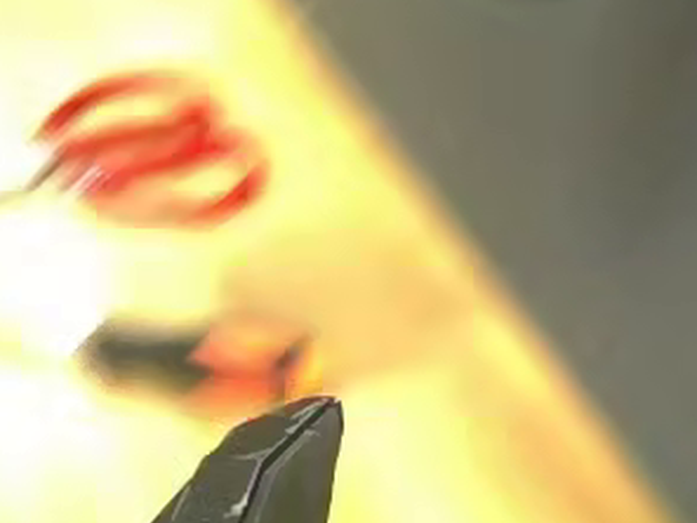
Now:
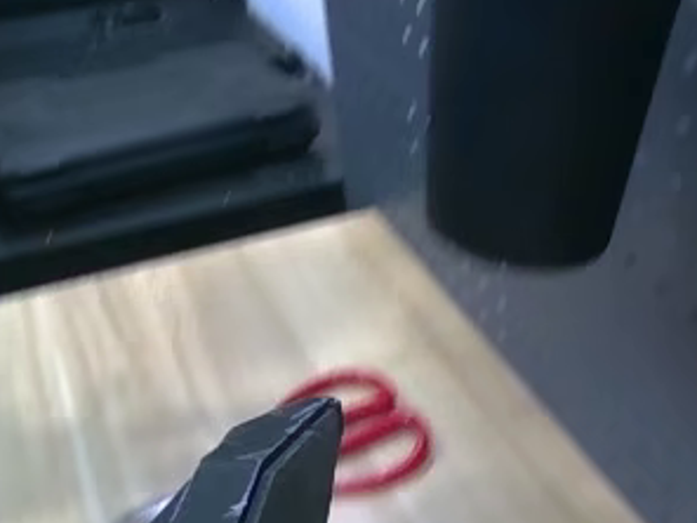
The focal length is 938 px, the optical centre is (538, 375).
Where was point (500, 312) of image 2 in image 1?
[353, 34]
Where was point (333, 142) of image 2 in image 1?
out of view
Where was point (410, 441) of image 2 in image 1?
[234, 168]
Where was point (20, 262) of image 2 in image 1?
out of view
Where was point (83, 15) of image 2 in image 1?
out of view
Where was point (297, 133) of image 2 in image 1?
out of view
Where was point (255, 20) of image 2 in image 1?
out of view
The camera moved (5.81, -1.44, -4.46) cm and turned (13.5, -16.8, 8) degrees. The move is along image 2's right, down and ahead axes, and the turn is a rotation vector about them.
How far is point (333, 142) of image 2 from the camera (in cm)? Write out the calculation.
Match in image 1: out of view, so can't triangulate
Estimated depth ≈ 105.6 cm
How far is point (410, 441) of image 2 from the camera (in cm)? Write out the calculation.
Match in image 1: (234, 168)
Lens distortion: small
With the camera's turn undone = (234, 168) rotated by (-13.5, 16.8, -8) degrees = (513, 420)
Disparity in x = 513 - 410 = 103 px
Pixels from centre = 513 - 538 = -25 px
Depth = (focal length × move right - pixels from centre × move ahead) / disparity = (938 × 5.81 - (-25) × (-4.46)) / 103 = (5449.78 - 111.5) / 103 = 5338.28 / 103 = 51.8 cm
